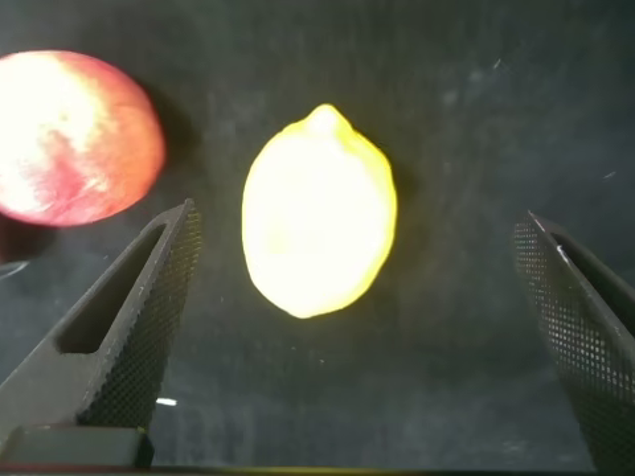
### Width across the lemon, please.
7.1 cm

